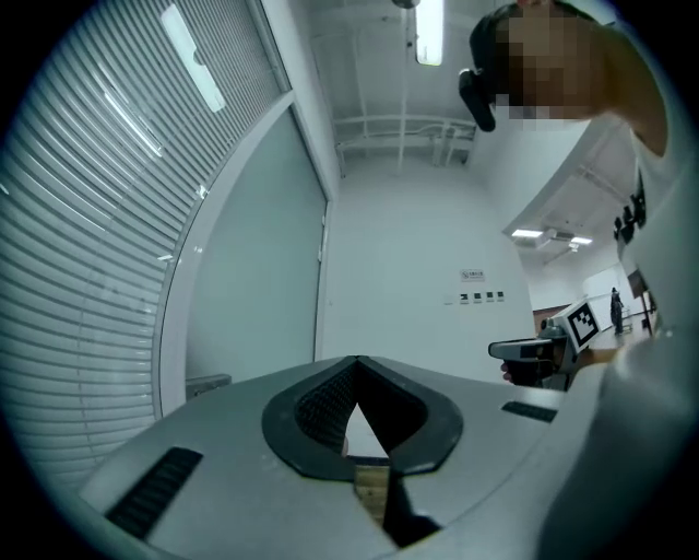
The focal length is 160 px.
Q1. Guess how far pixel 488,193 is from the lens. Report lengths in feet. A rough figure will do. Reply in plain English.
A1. The estimated depth of pixel 488,193 from the camera is 6ft.

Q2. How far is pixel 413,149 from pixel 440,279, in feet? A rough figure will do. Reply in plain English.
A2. The distance from pixel 413,149 to pixel 440,279 is 7ft.

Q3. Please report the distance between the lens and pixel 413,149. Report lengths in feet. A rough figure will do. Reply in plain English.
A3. The distance between the lens and pixel 413,149 is 7ft.

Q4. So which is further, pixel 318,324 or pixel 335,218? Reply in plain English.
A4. Of pixel 318,324 and pixel 335,218, the more remote from the camera is pixel 335,218.

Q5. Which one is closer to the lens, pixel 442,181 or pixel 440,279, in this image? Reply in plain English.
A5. Of pixel 442,181 and pixel 440,279, the one in front from the camera's view is pixel 440,279.

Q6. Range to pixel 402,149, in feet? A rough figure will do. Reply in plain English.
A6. Pixel 402,149 appears at a camera distance of 6ft.

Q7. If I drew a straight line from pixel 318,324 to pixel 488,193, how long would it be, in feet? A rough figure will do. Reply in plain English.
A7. Pixel 318,324 and pixel 488,193 are 9ft apart.

